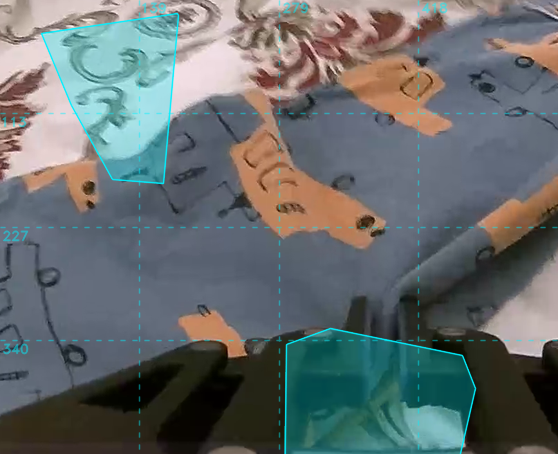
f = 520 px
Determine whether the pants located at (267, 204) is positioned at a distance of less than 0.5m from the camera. Yes.
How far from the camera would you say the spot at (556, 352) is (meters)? 0.085m.
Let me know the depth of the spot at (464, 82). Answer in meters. 0.246m.
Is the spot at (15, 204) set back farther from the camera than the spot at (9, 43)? No.
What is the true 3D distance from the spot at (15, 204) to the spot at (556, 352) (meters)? 0.231m.
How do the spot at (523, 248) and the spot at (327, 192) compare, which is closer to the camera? The spot at (523, 248).
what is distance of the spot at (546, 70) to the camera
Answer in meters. 0.236m.
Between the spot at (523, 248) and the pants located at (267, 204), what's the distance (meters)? 0.103m.
